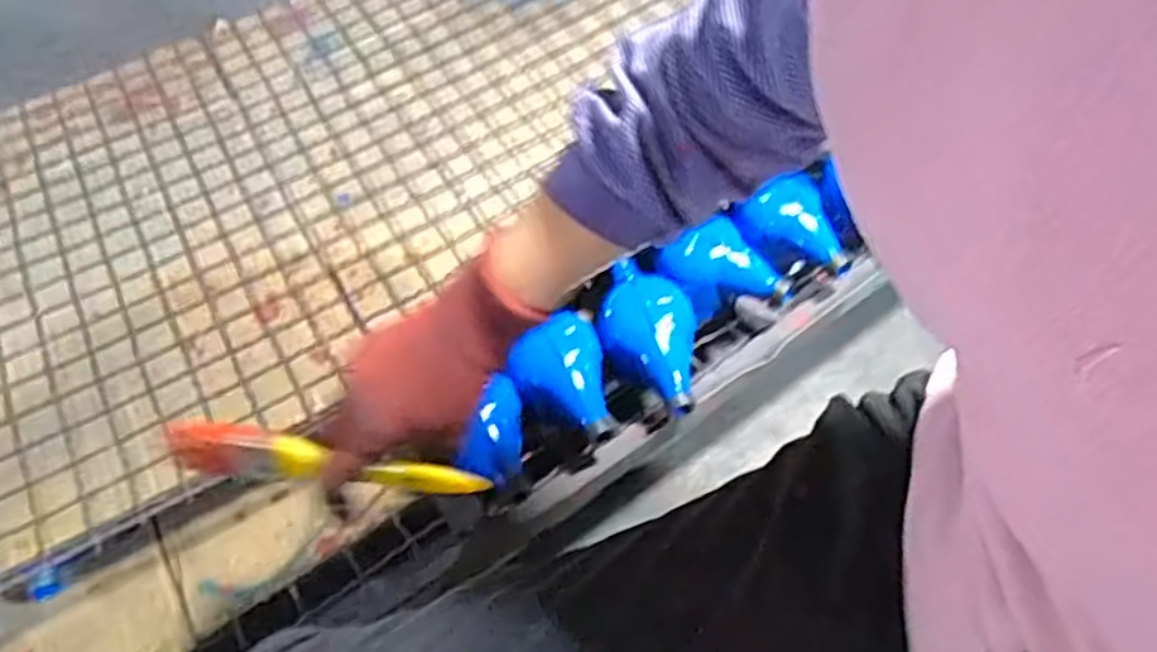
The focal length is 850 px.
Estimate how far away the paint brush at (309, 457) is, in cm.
49.4
